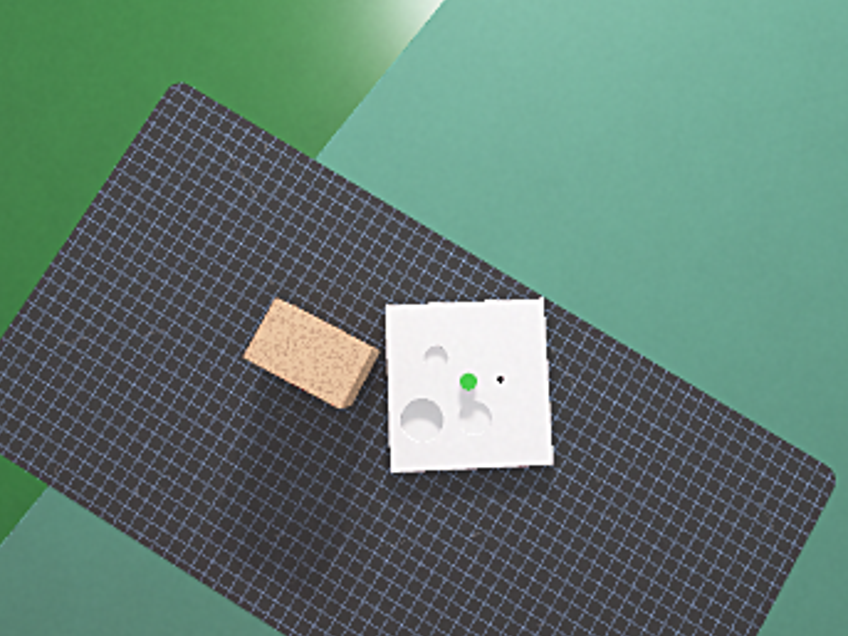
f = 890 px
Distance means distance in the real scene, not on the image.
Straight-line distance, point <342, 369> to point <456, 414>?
around 113 mm
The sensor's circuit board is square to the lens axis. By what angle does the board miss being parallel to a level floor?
around 4 degrees
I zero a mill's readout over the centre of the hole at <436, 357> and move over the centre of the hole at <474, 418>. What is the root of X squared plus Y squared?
around 58 mm
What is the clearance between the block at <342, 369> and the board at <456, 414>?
around 6 mm
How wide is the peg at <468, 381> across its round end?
around 14 mm
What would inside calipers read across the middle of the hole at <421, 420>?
around 35 mm
